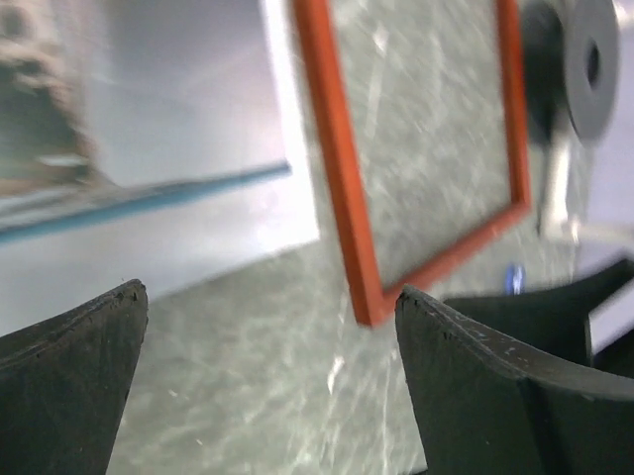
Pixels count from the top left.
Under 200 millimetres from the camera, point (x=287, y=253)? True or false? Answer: false
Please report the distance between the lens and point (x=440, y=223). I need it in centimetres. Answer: 47.1 centimetres
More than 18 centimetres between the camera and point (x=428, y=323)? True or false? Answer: false
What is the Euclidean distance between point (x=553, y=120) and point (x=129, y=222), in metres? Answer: 0.614 metres
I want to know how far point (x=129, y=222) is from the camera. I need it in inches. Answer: 9.5 inches
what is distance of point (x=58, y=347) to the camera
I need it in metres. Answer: 0.088 metres
